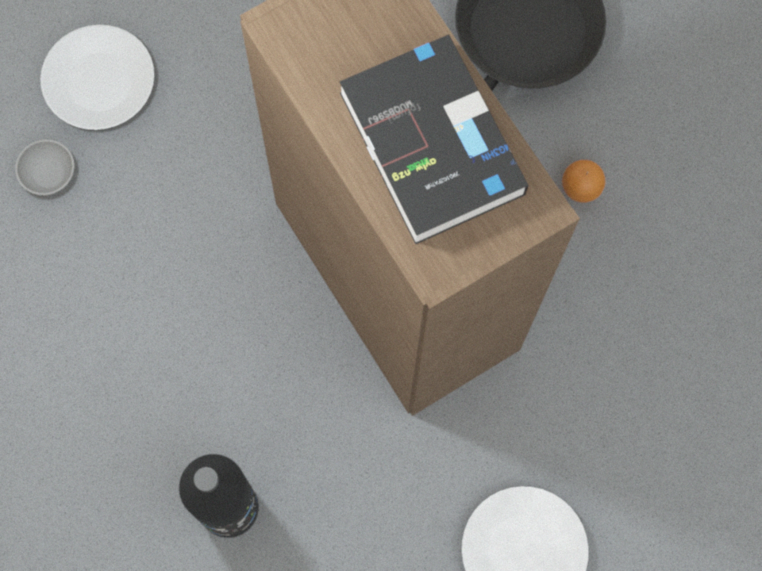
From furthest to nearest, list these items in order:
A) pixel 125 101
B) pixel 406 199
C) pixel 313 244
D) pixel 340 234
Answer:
pixel 125 101
pixel 313 244
pixel 340 234
pixel 406 199

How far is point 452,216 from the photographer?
60.48 inches

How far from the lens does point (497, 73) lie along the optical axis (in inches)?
90.87

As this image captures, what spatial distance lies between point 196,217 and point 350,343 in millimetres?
313

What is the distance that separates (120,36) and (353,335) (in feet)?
2.015

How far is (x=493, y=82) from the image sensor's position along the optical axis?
226.1cm

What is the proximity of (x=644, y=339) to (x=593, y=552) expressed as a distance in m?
0.334

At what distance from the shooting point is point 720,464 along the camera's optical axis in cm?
214.8

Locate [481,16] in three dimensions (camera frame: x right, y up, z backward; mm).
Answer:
(162, 436, -2335)

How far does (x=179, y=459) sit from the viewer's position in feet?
7.034

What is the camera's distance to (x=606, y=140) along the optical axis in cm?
228.3

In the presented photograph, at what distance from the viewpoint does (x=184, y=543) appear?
2111 millimetres

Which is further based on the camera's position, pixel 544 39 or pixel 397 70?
pixel 544 39

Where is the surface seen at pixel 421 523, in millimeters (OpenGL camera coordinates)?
(59, -350, -2121)

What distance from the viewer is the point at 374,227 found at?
5.139ft

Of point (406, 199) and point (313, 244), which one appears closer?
point (406, 199)

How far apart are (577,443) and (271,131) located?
67.8cm

